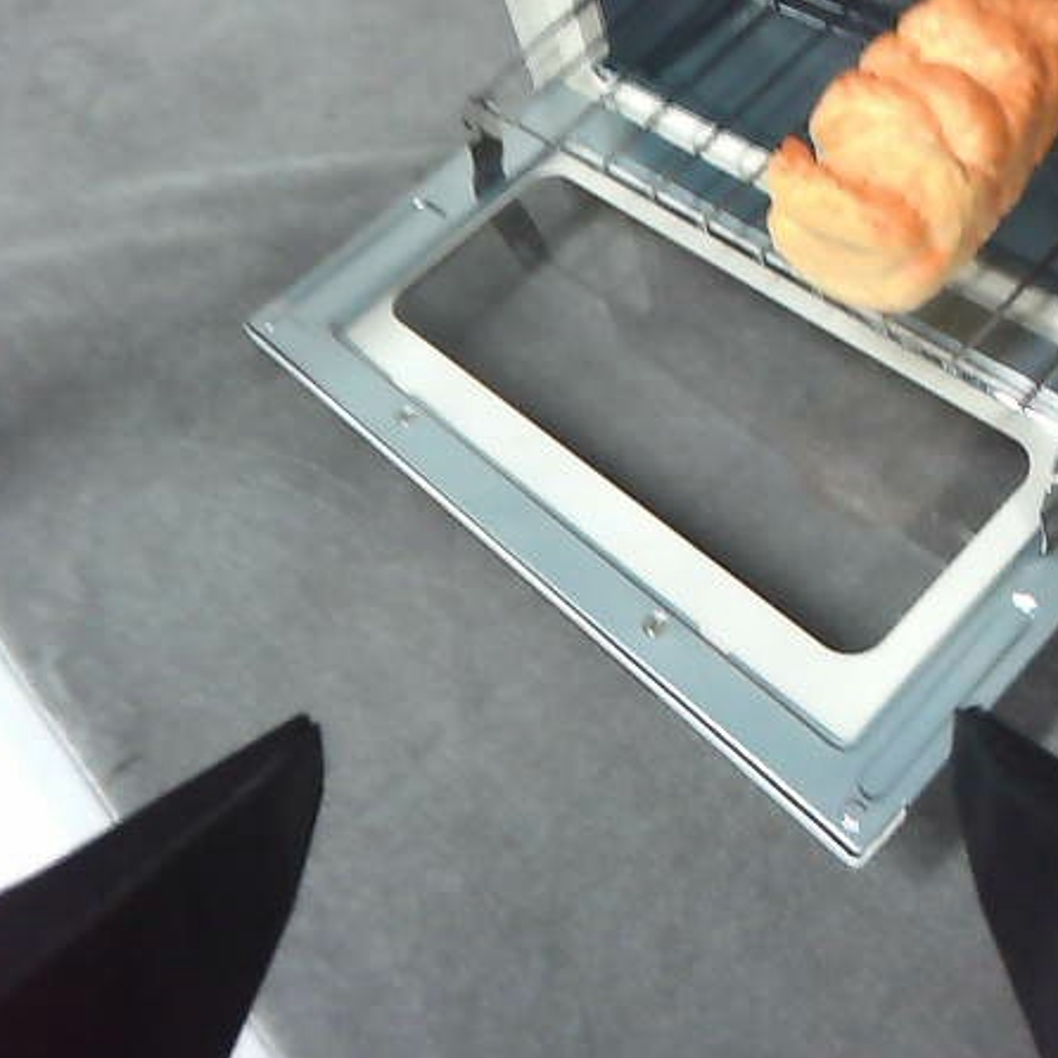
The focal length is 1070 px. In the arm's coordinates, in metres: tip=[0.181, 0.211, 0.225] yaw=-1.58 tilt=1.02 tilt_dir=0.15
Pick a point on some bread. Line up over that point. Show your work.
Bread: at (931, 136)
Going straight down, the gripper lands at: (813, 1049)
Error right in the picture ~ 0.062 m
Error up in the picture ~ 0.207 m
Picture right, in the arm's axes = (cos(yaw), sin(yaw)) = (cos(-1.58), sin(-1.58)) = (-0.009, -1.000)
Picture up, in the arm's axes = (-sin(yaw), cos(yaw)) = (1.000, -0.009)
Move = error right * picture right + error up * picture up = 0.062 * (-0.009, -1.000) + 0.207 * (1.000, -0.009) = (0.206, -0.064) m
Target = tip + move = (0.181, 0.211) + (0.206, -0.064) = (0.387, 0.147) m
Length of the move = sqrt(0.206**2 + (-0.064)**2) = 0.216 m
Already lined up (within 0.02 m)? 0.216 >= 0.02, so no
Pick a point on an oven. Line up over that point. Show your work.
Oven: at (824, 515)
Going straight down, the gripper lands at: (813, 1049)
Error right in the picture ~ 0.018 m
Error up in the picture ~ 0.163 m
Picture right, in the arm's axes = (cos(yaw), sin(yaw)) = (cos(-1.58), sin(-1.58)) = (-0.009, -1.000)
Picture up, in the arm's axes = (-sin(yaw), cos(yaw)) = (1.000, -0.009)
Move = error right * picture right + error up * picture up = 0.018 * (-0.009, -1.000) + 0.163 * (1.000, -0.009) = (0.163, -0.019) m
Target = tip + move = (0.181, 0.211) + (0.163, -0.019) = (0.344, 0.192) m
Length of the move = sqrt(0.163**2 + (-0.019)**2) = 0.164 m
Already lined up (within 0.02 m)? 0.164 >= 0.02, so no
